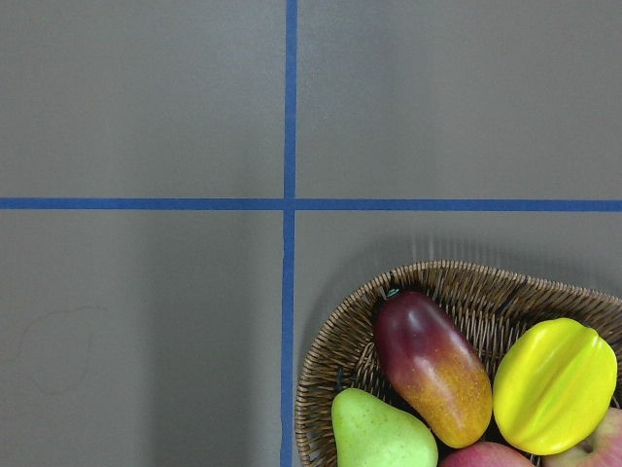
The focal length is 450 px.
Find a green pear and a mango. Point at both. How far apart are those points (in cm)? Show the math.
Green pear: at (375, 433), depth ≈ 31.7 cm
Mango: at (433, 370), depth ≈ 31.6 cm
Offset in the image plane ≈ 6.1 cm
Depth offset = 31.7 - 31.6 = 0.1 cm
Straight-line distance = √(offset in the image plane² + depth offset²) = √(6.1² + 0.1²) = 6.1 cm
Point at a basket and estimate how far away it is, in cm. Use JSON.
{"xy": [457, 276], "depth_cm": 35.1}
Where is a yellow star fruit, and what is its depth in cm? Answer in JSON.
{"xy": [554, 384], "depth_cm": 31.6}
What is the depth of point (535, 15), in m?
0.40
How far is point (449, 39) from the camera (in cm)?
40.2
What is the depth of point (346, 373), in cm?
36.9
